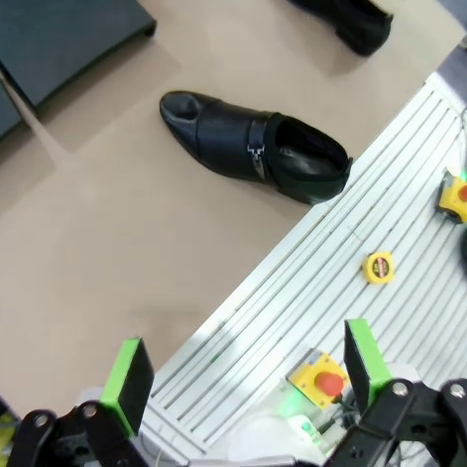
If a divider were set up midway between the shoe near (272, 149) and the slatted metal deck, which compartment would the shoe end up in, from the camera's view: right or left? left
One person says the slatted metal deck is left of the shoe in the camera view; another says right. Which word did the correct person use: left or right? right
